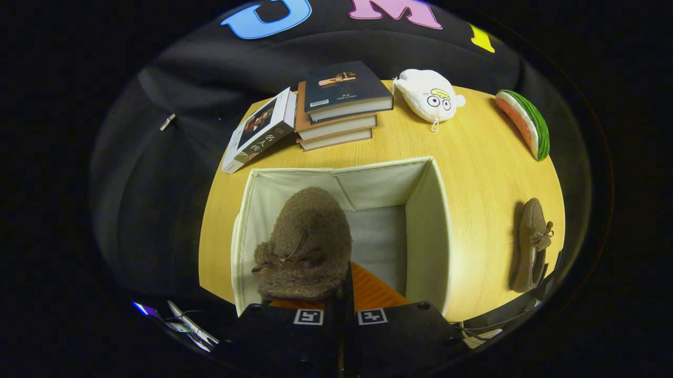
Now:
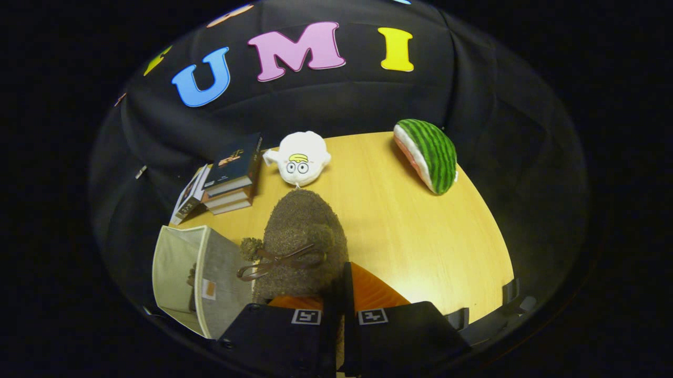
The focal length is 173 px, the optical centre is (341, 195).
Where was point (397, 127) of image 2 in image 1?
[507, 95]
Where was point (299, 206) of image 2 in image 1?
moved
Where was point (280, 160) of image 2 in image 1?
[416, 91]
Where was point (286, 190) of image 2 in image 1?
[417, 127]
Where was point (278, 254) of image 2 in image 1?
on the gripper
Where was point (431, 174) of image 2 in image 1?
[537, 143]
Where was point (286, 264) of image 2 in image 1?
on the gripper
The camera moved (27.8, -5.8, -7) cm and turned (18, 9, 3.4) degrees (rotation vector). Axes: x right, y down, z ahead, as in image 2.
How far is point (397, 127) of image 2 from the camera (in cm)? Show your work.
Same point in image 1: (507, 95)
Lens distortion: too large to triangulate
Estimated depth ≈ 48.5 cm
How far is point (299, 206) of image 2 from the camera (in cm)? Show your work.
Same point in image 1: it moved, so can't triangulate
Estimated depth ≈ 15.4 cm
